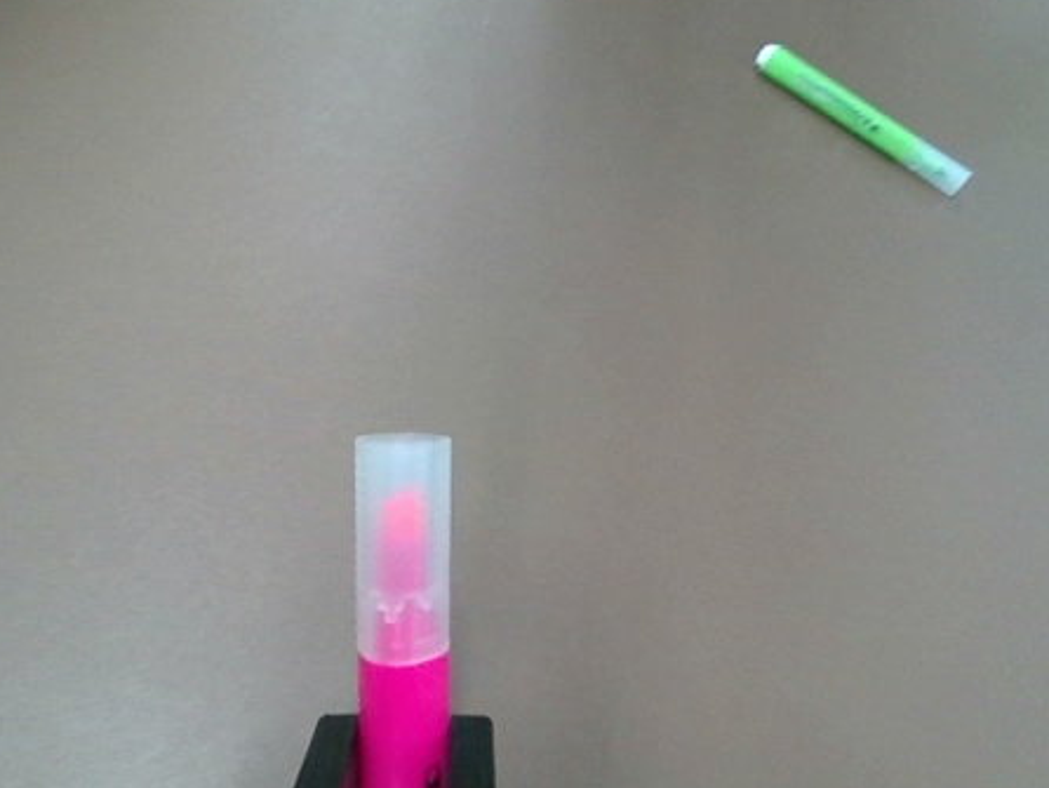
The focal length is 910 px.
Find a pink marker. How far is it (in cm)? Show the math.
Location: (401, 469)
Opposite edges: (361, 708), (450, 708)
Size in pixels = 450 - 361 = 89 px
True size ~ 1.5 cm
Distance from the camera = focal length * true size / size in pixels = 910 * 1.5 / 89 = 15.3 cm
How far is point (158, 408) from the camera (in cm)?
35.2
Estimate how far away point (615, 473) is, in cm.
37.6
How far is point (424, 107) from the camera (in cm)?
45.1
